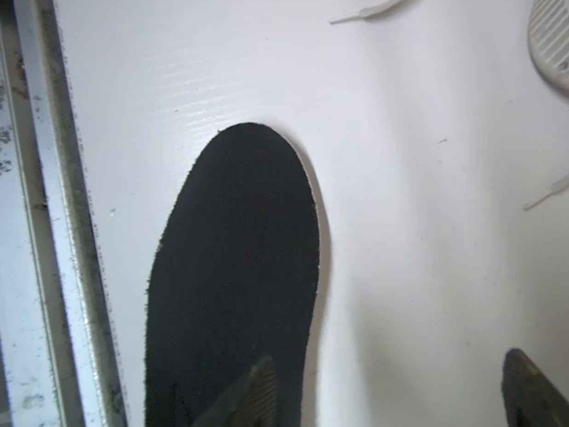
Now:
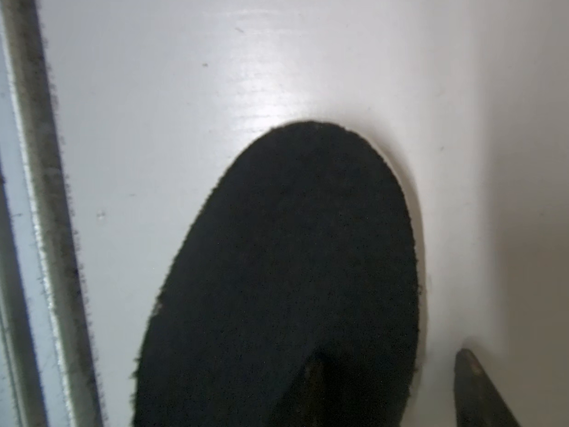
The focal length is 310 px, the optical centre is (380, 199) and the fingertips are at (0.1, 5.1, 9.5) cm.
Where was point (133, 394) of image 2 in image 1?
[146, 304]
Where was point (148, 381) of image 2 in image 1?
[156, 296]
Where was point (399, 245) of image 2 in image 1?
[305, 202]
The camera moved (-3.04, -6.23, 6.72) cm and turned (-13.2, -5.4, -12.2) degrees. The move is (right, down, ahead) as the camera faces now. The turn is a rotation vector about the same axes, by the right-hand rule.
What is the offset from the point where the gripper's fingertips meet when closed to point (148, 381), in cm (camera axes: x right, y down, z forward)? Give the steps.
Match in image 1: (156, 296)
Lens distortion: small
Corrected for the turn = (156, 296) rotated by (13.2, 5.4, 12.2) degrees = (196, 177)
Parallax in y = 177 - 381 = -204 px
Pixels from centre = 177 - 199 = -22 px
Depth = (focal length * move down - pixels from centre * move ahead) / parallax = (310 * (-6.23) - (-22) * 6.72) / (-204) = (-1931.3 - (-147.84)) / (-204) = -1783.46 / (-204) = 8.7 cm
Right of the camera: about -6.6 cm
Down from the camera: about 4.8 cm
From the fingertips = (right, down, depth) - fingertips = (-6.6, 4.8, 8.7) - (0.1, 5.1, 9.5) = (-6.7, -0.3, -0.8) cm
If I closed now, would that point be between the fingertips? no
